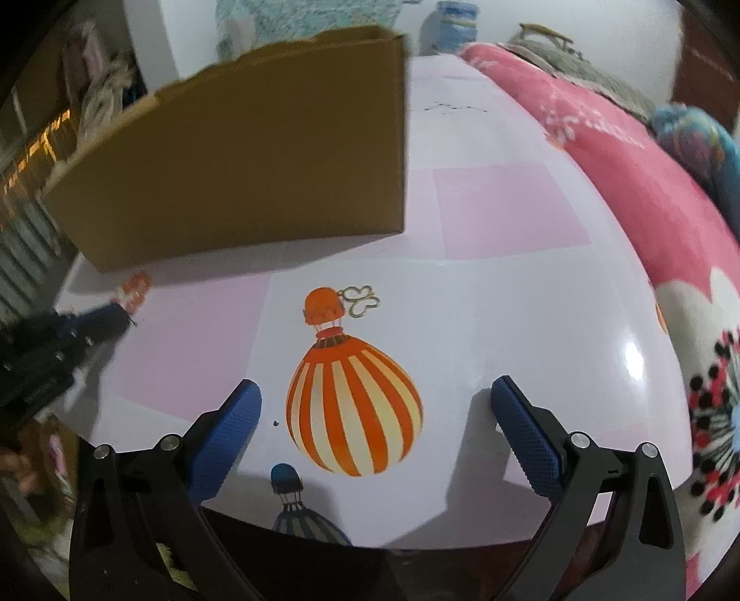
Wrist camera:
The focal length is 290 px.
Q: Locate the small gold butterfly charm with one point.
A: x=363, y=301
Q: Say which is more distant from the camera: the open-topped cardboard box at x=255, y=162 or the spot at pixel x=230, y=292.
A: the spot at pixel x=230, y=292
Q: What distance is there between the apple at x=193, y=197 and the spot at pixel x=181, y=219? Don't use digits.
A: not in view
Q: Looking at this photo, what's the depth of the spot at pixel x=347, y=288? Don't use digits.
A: six inches
